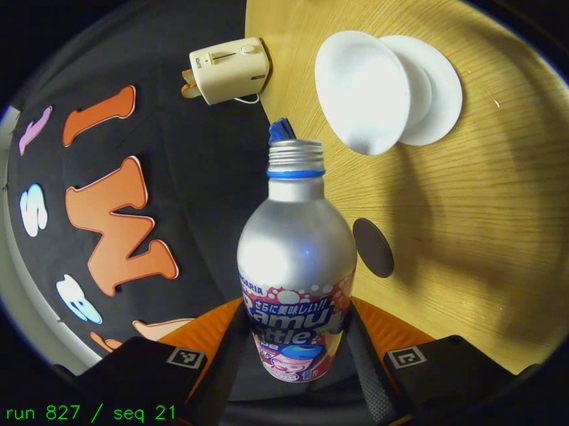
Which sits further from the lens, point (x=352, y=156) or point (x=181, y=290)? Point (x=181, y=290).
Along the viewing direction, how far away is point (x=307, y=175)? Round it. 9 centimetres.
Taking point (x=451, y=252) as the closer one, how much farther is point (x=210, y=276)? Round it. 34 centimetres.
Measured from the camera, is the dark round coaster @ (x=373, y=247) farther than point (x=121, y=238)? Nope.
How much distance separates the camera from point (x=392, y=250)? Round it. 21 centimetres.
